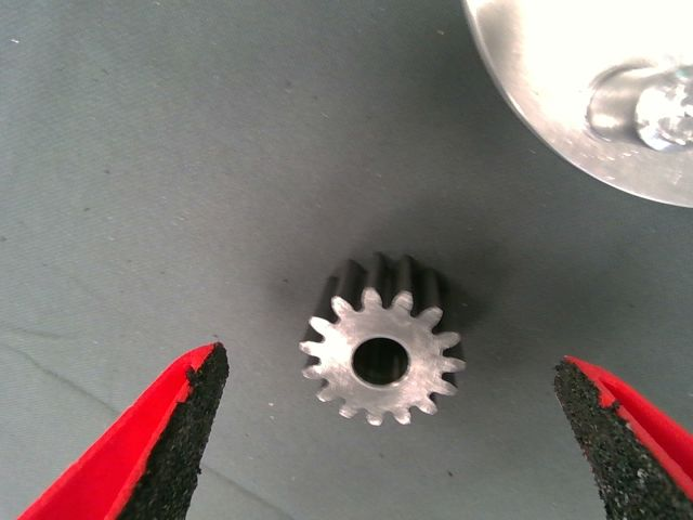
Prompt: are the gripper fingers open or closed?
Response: open

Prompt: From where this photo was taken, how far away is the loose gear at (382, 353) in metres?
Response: roughly 0.12 metres

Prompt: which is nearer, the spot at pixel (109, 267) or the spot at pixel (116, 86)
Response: the spot at pixel (116, 86)

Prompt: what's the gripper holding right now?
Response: nothing

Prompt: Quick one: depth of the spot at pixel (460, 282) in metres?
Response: roughly 0.12 metres

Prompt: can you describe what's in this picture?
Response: a small metal gear with a hole through its middle sits on a dark grey-green surface. part of a shiny round metal piece with a post sticking up shows in the top right corner. two red gripper fingers with rough black pads reach in from the bottom left and bottom right.

